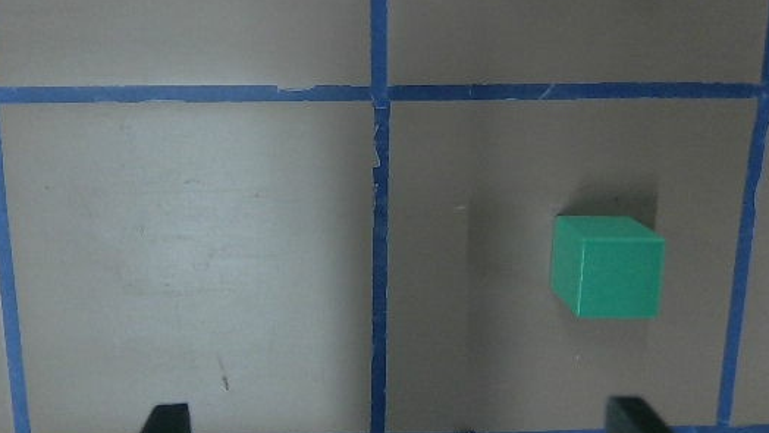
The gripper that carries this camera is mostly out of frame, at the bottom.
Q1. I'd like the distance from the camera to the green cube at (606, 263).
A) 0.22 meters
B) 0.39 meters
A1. B)

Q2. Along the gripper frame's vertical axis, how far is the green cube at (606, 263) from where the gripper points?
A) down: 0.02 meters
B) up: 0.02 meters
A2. A)

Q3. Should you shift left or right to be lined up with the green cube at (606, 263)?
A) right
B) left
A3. A)

